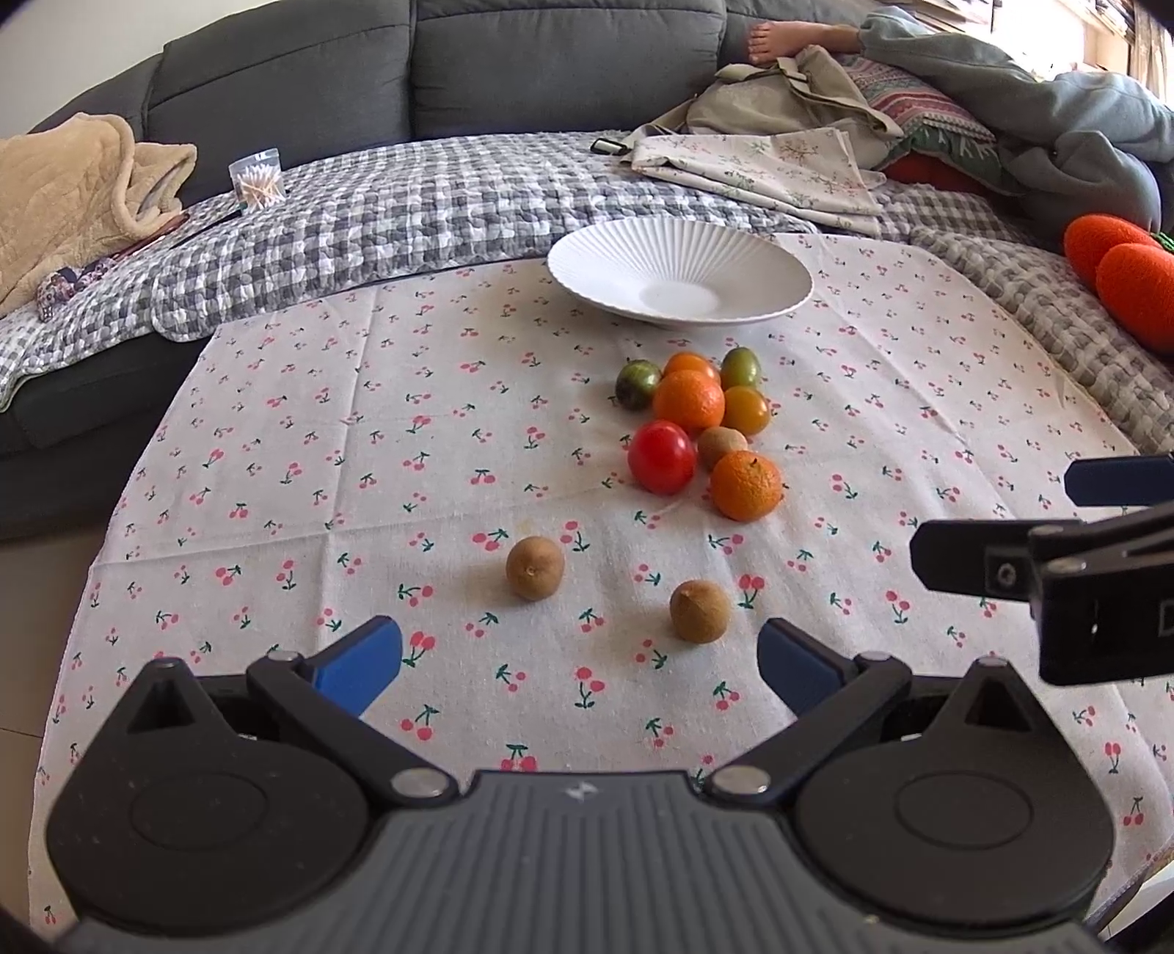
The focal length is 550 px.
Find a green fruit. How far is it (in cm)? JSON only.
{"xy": [637, 379], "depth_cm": 32.3}
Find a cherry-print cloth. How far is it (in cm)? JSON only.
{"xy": [352, 455], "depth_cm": 31.9}
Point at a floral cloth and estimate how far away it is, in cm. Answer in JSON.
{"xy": [808, 177], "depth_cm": 57.6}
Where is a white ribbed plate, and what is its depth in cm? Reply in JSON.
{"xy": [670, 273], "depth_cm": 45.8}
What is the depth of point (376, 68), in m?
0.728
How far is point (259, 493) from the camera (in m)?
0.297
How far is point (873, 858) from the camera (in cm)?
3.9
